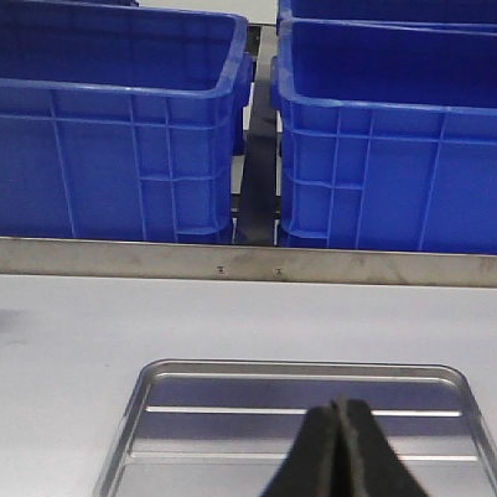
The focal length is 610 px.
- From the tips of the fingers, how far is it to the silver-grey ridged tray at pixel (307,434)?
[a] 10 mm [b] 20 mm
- [b]
